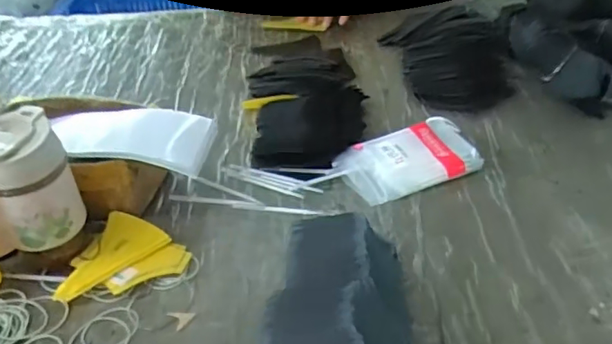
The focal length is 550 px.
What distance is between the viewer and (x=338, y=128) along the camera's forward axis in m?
0.741

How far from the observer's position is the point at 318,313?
460 millimetres

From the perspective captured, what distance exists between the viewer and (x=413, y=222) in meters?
0.626

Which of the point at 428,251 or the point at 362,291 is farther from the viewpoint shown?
the point at 428,251

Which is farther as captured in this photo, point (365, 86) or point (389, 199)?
point (365, 86)

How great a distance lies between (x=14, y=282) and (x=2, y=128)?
161mm

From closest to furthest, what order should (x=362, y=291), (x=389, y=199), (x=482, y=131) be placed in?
(x=362, y=291) < (x=389, y=199) < (x=482, y=131)

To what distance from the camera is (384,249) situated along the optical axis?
1.780 feet

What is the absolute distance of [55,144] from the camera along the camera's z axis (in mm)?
527

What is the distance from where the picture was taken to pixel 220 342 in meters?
0.510

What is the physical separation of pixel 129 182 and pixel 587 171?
1.802 feet

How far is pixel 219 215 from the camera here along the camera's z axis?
0.651 metres

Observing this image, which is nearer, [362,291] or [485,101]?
[362,291]

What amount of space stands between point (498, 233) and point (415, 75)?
350 mm

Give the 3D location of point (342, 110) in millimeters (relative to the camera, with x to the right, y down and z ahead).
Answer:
(52, -86, 767)

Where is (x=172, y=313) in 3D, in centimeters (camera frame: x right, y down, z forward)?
(-13.0, 13.8, 53.5)

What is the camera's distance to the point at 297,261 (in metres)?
0.515

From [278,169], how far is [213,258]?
6.36 inches

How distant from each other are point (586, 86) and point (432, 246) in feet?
1.205

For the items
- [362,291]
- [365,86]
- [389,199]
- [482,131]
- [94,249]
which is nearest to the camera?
[362,291]

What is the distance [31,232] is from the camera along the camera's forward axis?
1.764ft

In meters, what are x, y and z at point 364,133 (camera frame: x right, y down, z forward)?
(0.079, -0.052, 0.748)

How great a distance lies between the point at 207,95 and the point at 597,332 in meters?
0.619
